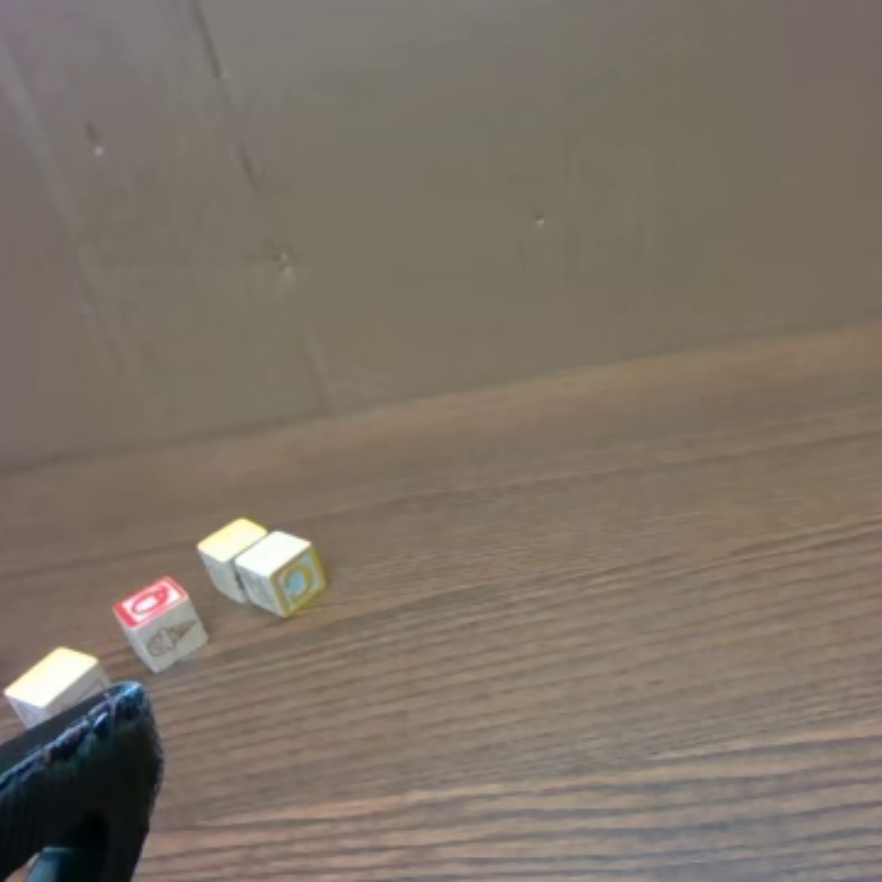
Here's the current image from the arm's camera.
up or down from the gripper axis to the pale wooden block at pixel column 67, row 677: Down.
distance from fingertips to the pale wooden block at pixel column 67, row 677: 13.5 inches.
